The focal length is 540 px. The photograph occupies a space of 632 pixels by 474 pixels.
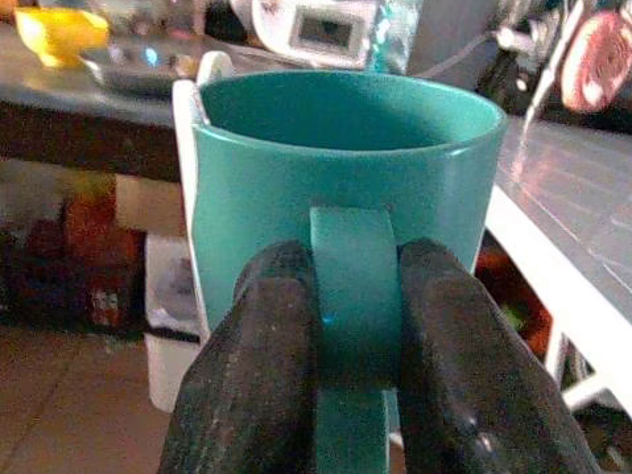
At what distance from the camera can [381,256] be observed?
0.284 ft

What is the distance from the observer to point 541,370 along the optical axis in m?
0.065

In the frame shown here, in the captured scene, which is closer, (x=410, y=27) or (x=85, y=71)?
(x=85, y=71)

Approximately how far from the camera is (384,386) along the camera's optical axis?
8.2 cm

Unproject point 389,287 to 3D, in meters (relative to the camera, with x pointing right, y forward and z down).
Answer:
(0.011, 0.083, 0.008)

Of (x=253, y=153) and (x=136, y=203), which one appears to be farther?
(x=136, y=203)

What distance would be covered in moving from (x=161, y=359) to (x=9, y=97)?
2.085ft

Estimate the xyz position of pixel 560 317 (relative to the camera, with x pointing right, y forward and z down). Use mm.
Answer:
(181, 395, 60)

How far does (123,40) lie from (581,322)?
34.03 inches

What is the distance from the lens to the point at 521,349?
0.220 feet

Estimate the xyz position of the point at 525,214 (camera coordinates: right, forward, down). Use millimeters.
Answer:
(193, 492, -21)

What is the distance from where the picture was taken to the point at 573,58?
2.732 feet

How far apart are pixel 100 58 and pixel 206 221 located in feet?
2.179

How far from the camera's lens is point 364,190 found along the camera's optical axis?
9.9 cm

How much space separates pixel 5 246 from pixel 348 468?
1364 millimetres

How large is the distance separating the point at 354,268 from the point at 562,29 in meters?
0.959

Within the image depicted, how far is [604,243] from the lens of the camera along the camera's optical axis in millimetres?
460

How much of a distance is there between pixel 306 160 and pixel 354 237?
0.056 ft

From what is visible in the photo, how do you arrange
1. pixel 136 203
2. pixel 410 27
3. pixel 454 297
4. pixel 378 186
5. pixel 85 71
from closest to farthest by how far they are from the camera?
pixel 454 297 < pixel 378 186 < pixel 85 71 < pixel 410 27 < pixel 136 203

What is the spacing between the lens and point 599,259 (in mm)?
427

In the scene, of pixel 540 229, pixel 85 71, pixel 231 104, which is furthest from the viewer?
pixel 85 71

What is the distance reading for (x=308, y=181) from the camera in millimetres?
98

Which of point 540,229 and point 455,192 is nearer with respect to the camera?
point 455,192
